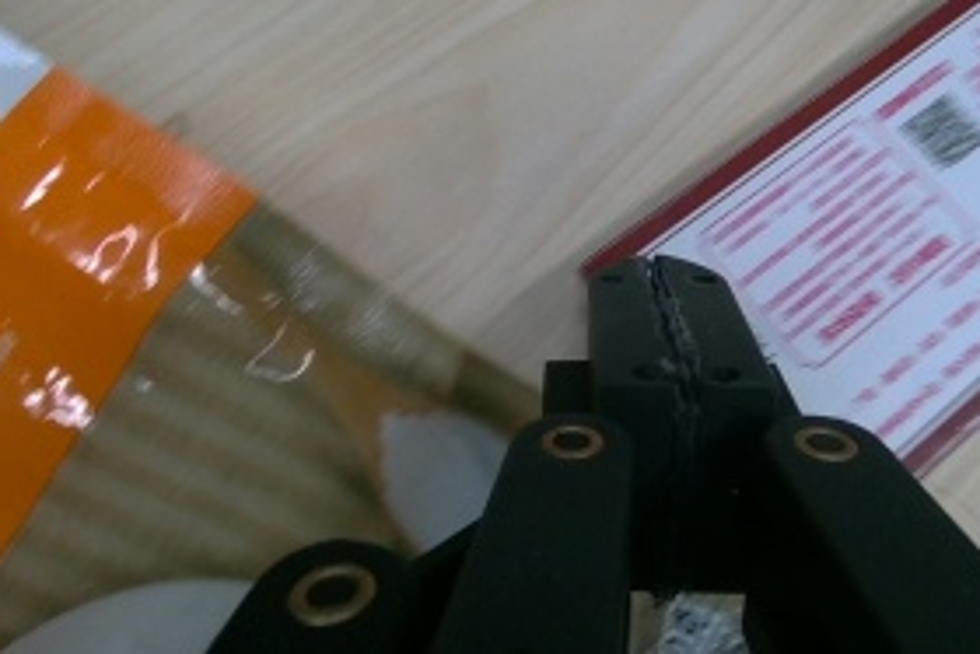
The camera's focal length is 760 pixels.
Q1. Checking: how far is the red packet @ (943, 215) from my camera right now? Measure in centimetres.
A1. 15.4 centimetres

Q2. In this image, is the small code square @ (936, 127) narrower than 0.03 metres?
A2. Yes

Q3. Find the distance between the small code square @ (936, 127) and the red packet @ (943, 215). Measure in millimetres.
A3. 20 millimetres

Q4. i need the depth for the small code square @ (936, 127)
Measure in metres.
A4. 0.160 metres

